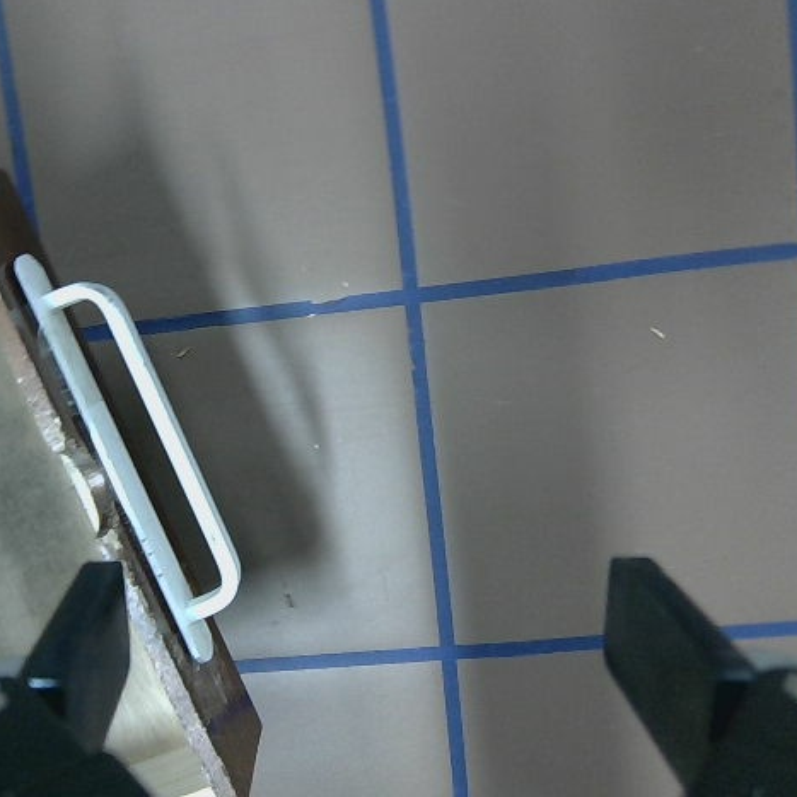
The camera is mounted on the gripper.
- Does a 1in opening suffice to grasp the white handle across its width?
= nope
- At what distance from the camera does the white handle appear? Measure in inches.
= 14.0
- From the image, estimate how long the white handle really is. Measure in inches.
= 6.4
